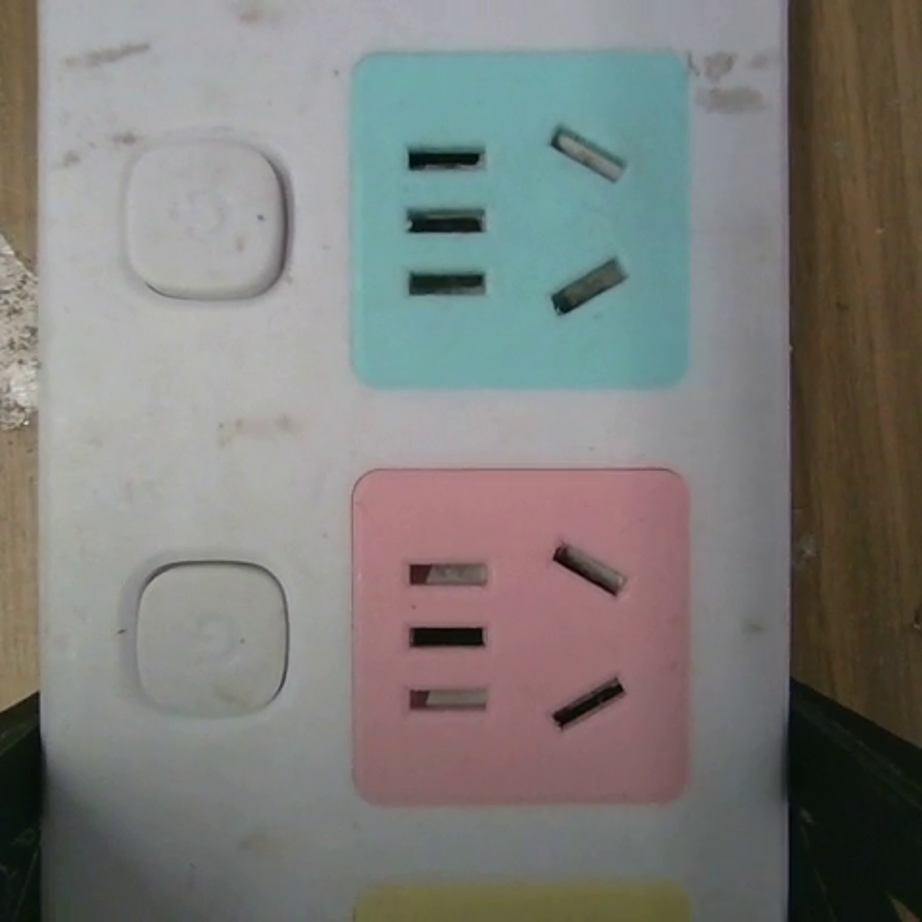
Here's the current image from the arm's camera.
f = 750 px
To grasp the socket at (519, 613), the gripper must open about 3.3 cm.
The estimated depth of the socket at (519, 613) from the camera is 7.4 cm.
